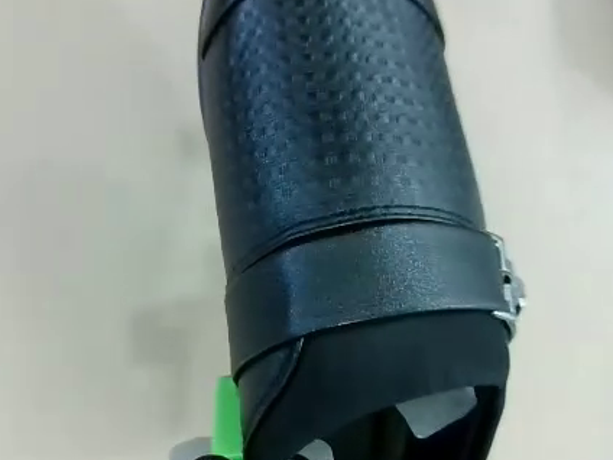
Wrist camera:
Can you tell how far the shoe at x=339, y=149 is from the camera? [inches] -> 4.2 inches
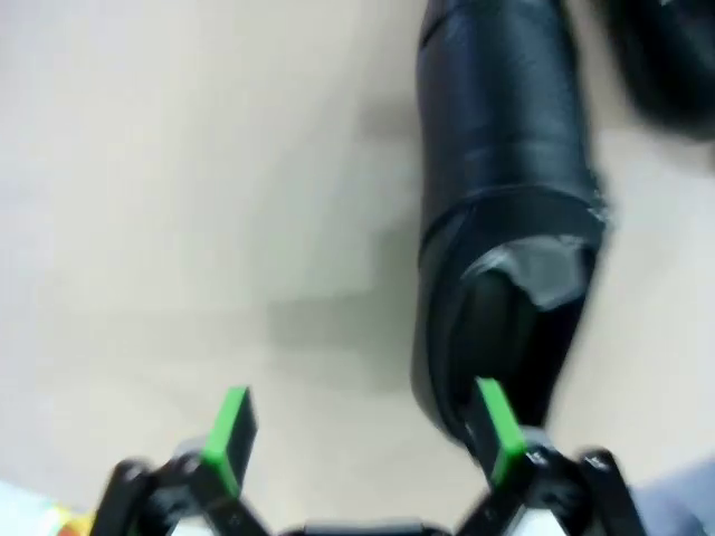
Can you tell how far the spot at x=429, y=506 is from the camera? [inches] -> 11.0 inches
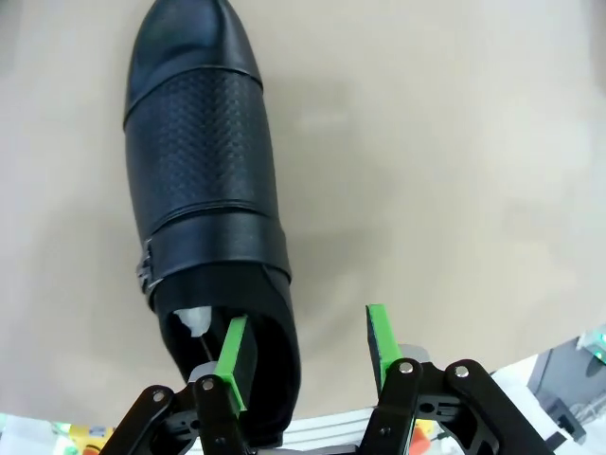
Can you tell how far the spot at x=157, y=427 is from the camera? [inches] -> 3.4 inches
